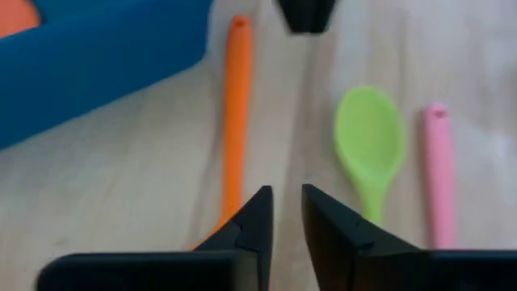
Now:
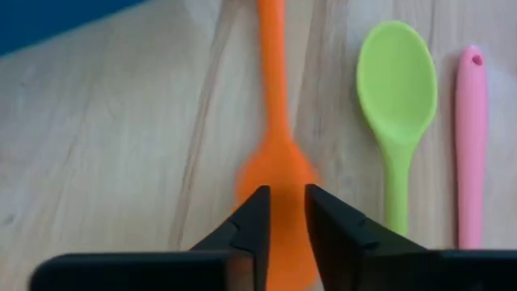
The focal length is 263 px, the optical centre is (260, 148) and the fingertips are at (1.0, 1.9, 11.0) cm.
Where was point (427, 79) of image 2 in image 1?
[395, 130]
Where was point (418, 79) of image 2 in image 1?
[386, 131]
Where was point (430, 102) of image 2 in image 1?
[399, 148]
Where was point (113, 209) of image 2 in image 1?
[139, 233]
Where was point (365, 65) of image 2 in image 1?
[342, 119]
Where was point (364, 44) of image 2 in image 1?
[340, 104]
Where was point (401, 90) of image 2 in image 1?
[371, 140]
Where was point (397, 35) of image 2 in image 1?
[366, 97]
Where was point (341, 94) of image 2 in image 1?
[323, 145]
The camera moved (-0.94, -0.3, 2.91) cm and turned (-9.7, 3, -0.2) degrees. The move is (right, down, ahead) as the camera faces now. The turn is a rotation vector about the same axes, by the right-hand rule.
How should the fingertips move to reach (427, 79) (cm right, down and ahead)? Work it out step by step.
Match in image 1: (395, 130)
Lens distortion: small
Without the rotation = (395, 130) rotated by (9.7, -3, 0.2) degrees = (381, 86)
Disparity in x = 381 − 427 = -46 px
Pixels from centre = 381 − 260 = 121 px
Depth = (focal length × move right − pixels from centre × move ahead) ÷ disparity = (263 × (-0.94) − 121 × 2.91) ÷ (-46) = (-247.22 − 352.11) ÷ (-46) = -599.33 ÷ (-46) = 13.0 cm
Right of the camera = (x − centre x) × depth ÷ focal length = (427 − 260) × 13.0 ÷ 263 = 8.3 cm
Down from the camera = (y − centre y) × depth ÷ focal length = (79 − 148) × 13.0 ÷ 263 = -3.4 cm
From the fingertips = (right, down, depth) − fingertips = (8.3, -3.4, 13.0) − (1.0, 1.9, 11.0) = (7.3, -5.3, 2.0) cm
Between the fingers? no
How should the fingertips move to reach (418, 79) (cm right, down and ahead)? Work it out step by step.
Match in image 1: (386, 131)
Lens distortion: small
Without the rotation = (386, 131) rotated by (9.7, -3, 0.2) degrees = (373, 87)
Disparity in x = 373 − 418 = -45 px
Pixels from centre = 373 − 260 = 113 px
Depth = (focal length × move right − pixels from centre × move ahead) ÷ disparity = (263 × (-0.94) − 113 × 2.91) ÷ (-45) = (-247.22 − 328.83) ÷ (-45) = -576.05 ÷ (-45) = 12.8 cm
Right of the camera = (x − centre x) × depth ÷ focal length = (418 − 260) × 12.8 ÷ 263 = 7.7 cm
Down from the camera = (y − centre y) × depth ÷ focal length = (79 − 148) × 12.8 ÷ 263 = -3.4 cm
From the fingertips = (right, down, depth) − fingertips = (7.7, -3.4, 12.8) − (1.0, 1.9, 11.0) = (6.7, -5.3, 1.8) cm
Between the fingers? no
